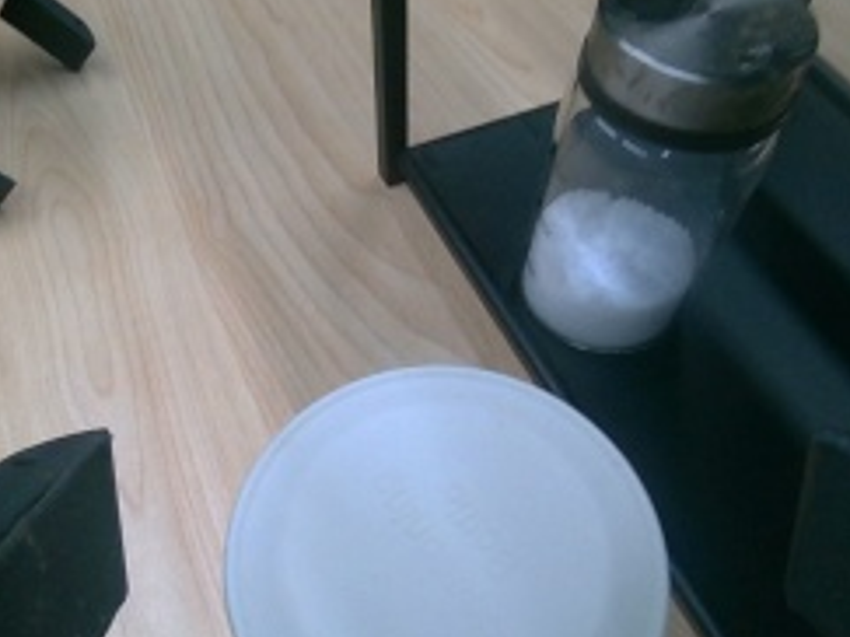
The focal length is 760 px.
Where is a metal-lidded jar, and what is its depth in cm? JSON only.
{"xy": [697, 50], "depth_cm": 18.6}
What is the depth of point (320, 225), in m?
0.323
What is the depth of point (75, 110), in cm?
36.4
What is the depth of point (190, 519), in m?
0.255
